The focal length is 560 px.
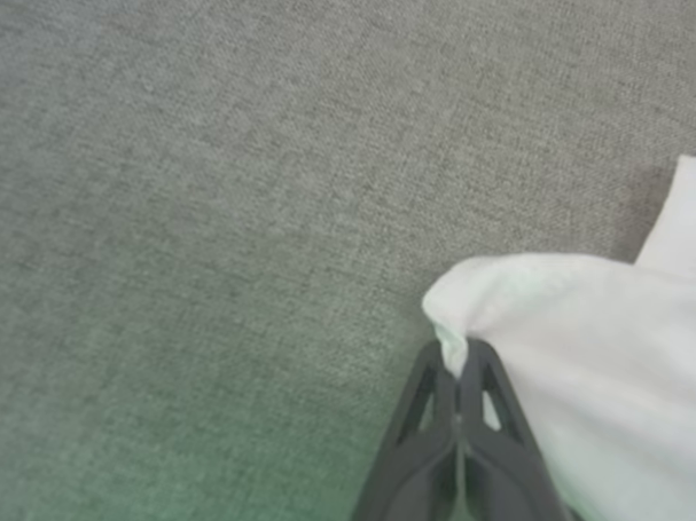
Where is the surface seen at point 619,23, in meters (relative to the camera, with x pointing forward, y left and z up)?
(0.148, -0.074, 0.066)

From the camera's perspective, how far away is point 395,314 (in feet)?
0.368

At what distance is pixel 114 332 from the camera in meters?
0.110

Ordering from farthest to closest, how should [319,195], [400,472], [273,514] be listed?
[319,195] → [273,514] → [400,472]

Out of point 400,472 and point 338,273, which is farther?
point 338,273

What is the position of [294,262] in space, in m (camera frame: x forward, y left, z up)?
(0.115, 0.010, -0.001)

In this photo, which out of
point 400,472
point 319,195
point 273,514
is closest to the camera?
point 400,472

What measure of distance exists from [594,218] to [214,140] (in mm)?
83

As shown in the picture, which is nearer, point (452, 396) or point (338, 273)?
point (452, 396)

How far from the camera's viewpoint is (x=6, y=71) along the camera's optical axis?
0.130 metres

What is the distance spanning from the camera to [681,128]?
0.437 feet

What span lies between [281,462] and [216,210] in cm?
5.0

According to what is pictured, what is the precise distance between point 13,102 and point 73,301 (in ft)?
0.146

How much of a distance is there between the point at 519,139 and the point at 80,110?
9.2 centimetres

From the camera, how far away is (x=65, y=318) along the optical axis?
11.1 centimetres

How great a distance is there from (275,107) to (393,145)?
2.6 centimetres

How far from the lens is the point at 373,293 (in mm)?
114

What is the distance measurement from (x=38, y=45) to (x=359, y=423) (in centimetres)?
10.3

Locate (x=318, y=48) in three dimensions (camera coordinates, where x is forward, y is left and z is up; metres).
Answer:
(0.136, 0.006, 0.048)

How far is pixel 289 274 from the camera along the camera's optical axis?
4.51 inches

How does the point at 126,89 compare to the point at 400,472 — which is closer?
the point at 400,472

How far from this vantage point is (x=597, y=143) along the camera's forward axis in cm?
13.0

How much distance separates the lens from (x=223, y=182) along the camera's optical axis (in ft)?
0.398
